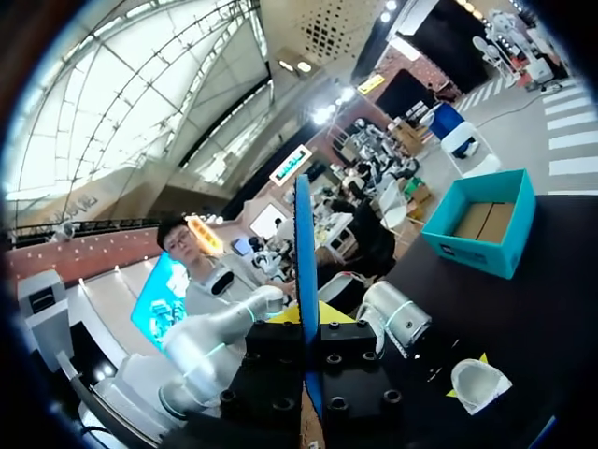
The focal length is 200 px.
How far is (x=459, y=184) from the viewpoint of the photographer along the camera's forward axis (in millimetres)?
634

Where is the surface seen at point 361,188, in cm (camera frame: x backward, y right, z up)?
(-424.0, 109.5, 93.1)

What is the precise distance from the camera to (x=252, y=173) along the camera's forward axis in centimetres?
699.8

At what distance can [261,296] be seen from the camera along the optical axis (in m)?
0.594

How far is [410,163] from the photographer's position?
3.747 meters

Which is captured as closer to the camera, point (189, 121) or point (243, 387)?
point (243, 387)

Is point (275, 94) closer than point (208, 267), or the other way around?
point (208, 267)

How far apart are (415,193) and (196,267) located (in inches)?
110.34

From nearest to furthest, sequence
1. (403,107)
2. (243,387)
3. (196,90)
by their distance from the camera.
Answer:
(243,387) → (196,90) → (403,107)

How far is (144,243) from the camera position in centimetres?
289.2

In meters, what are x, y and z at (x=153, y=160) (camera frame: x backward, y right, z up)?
(-3.471, -3.925, 1.728)

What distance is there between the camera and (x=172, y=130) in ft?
11.639

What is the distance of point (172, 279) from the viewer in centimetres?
114.6

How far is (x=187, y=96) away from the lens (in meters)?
3.181

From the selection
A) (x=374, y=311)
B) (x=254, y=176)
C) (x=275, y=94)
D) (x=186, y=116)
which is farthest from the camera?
(x=254, y=176)

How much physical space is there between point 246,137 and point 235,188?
200.3 centimetres

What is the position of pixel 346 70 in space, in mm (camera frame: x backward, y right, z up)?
(-4727, 1095, 5128)

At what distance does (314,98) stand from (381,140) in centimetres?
320.3

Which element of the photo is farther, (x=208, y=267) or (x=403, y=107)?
(x=403, y=107)

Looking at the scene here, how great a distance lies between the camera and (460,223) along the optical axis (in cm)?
64.7

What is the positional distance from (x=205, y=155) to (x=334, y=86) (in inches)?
184.80

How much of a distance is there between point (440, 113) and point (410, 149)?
2.390 metres

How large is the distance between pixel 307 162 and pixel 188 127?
4.093m
